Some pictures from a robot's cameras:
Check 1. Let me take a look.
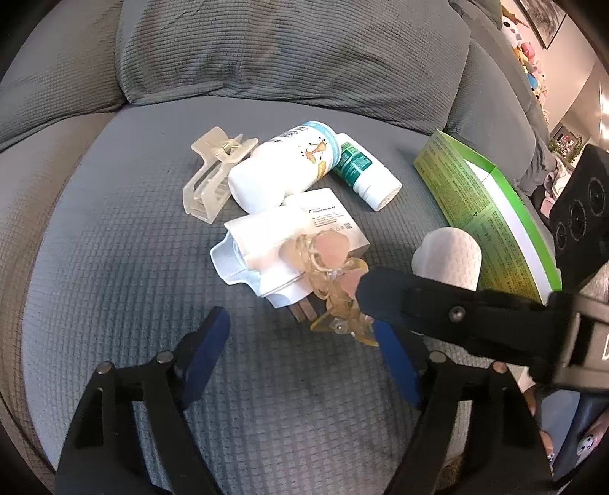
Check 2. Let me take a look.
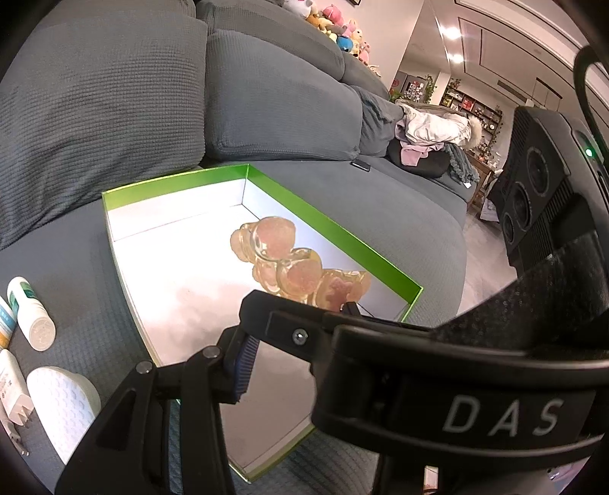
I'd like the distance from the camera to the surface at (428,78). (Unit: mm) 3172mm
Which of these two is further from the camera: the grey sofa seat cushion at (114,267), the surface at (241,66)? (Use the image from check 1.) the surface at (241,66)
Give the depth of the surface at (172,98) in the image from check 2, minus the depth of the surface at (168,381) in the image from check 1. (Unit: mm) 230mm
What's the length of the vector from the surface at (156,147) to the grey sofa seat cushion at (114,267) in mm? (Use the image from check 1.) 144mm
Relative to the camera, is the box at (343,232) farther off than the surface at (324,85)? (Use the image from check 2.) no
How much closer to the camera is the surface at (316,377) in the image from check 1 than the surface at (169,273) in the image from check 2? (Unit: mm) 86mm
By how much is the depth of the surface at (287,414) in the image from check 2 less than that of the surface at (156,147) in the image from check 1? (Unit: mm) 54mm
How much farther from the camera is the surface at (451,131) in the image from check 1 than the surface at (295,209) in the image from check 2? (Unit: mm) 182mm
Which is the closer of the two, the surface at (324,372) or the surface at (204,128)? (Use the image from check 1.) the surface at (324,372)
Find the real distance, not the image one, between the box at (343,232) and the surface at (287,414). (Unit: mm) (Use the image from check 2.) 176mm
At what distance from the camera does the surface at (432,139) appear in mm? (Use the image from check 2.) 1085mm
